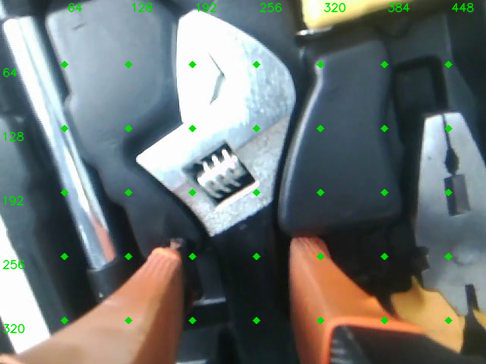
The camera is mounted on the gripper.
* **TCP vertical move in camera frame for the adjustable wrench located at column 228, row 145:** Up
